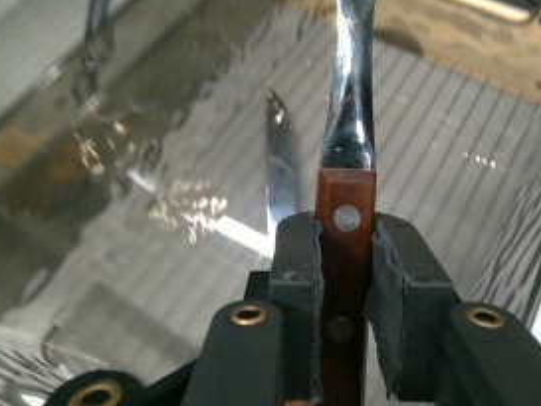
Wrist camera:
Quick one: depth of the steel shaft near (349,88)? A rough figure will do. -> Approx. 3 in.
depth of the spot at (502,199)
A rough figure will do. -> Approx. 8 in.
Please tell me the depth of the spot at (324,224) as seen from the camera. A rough figure will do. -> Approx. 4 in.
Along the viewing direction, how far away is the spot at (36,98)? A rough figure will do. -> Approx. 6 in.
Give the depth of the spot at (298,274) relative to the camera. A rough figure will do. -> Approx. 3 in.
